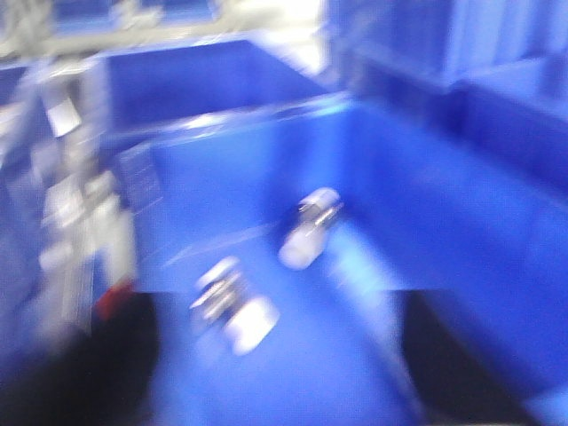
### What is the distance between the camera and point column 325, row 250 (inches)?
21.9

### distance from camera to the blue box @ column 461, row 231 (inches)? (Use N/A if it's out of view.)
17.4

